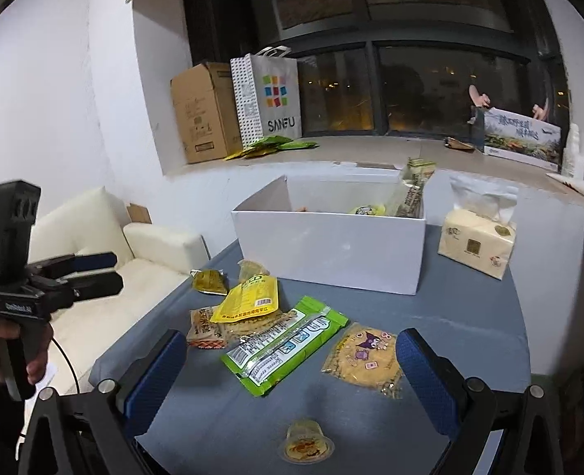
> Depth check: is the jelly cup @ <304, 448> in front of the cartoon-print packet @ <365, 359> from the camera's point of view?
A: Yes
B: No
A
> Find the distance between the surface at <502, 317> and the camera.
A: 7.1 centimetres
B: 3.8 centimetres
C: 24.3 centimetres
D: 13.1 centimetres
C
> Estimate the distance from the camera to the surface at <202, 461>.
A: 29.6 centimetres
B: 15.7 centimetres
B
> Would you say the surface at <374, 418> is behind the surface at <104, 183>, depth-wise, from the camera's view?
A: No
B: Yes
A
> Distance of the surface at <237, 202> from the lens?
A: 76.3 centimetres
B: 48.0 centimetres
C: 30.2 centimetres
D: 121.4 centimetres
A
